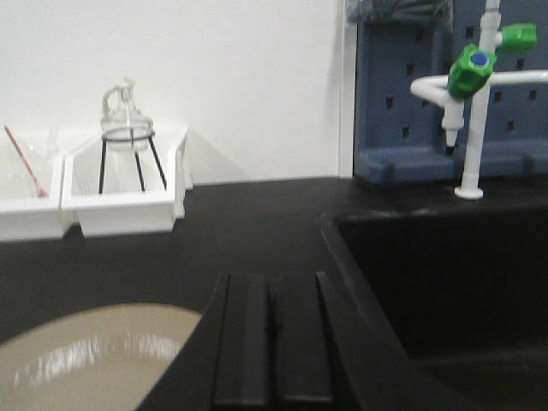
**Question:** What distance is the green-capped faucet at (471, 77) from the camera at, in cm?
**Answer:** 45.8 cm

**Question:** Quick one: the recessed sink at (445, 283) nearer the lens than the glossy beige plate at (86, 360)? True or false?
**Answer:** false

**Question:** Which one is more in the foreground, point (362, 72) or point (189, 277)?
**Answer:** point (189, 277)

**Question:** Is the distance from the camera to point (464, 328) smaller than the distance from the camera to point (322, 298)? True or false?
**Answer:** false

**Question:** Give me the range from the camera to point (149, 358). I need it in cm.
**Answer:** 32.3 cm

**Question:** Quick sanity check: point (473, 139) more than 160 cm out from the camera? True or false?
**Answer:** false

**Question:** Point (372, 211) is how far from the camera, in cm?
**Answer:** 66.9 cm

